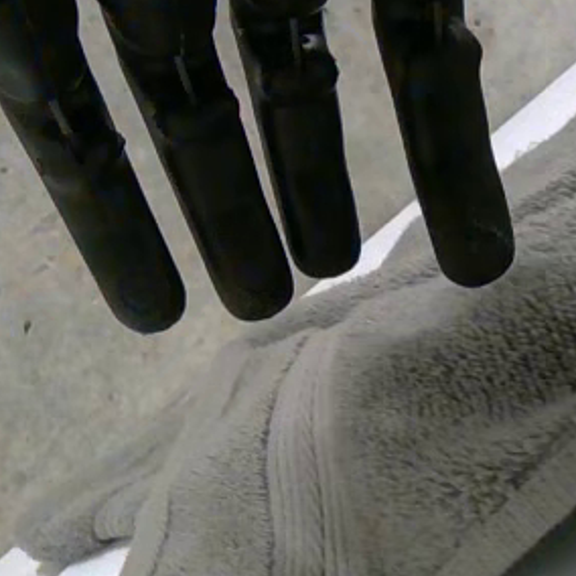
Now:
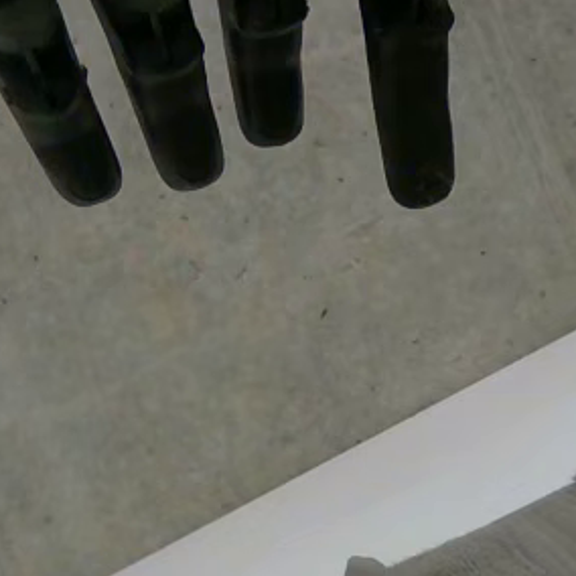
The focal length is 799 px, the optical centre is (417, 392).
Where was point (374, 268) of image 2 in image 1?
[73, 263]
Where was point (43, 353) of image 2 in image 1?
out of view
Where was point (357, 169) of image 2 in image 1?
[22, 154]
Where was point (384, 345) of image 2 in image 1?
[110, 346]
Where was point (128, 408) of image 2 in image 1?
out of view
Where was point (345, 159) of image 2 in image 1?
[3, 145]
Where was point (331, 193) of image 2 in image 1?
out of view
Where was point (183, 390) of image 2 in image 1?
out of view
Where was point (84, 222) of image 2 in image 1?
out of view
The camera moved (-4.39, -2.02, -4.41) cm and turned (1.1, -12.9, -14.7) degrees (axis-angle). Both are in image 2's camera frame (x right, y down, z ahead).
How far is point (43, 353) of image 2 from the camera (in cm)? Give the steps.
Match in image 1: out of view, so can't triangulate
Estimated depth ≈ 54.1 cm
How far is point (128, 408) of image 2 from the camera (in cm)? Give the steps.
Match in image 1: out of view, so can't triangulate
Estimated depth ≈ 55.9 cm
